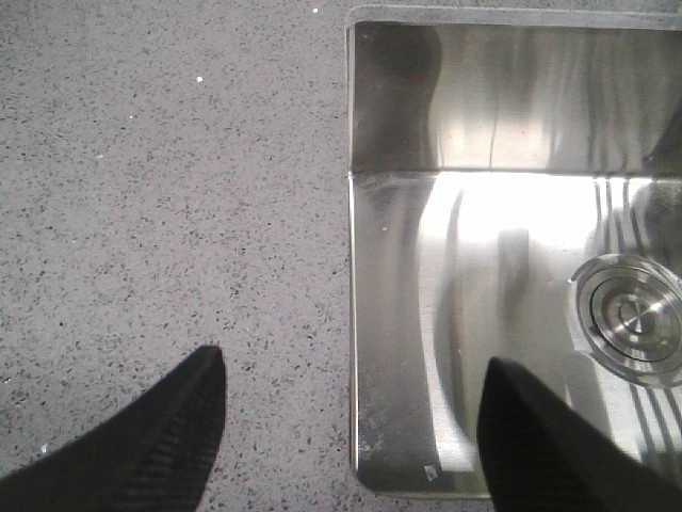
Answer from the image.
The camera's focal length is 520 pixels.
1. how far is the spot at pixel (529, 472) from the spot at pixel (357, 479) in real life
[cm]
Roughly 16.9 centimeters in a straight line.
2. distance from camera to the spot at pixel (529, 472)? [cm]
9.0 centimeters, roughly.
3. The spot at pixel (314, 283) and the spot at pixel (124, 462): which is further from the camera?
The spot at pixel (314, 283), by depth.
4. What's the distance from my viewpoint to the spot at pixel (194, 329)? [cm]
About 27.0 centimeters.
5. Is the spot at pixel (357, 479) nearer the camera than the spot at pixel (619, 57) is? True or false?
true
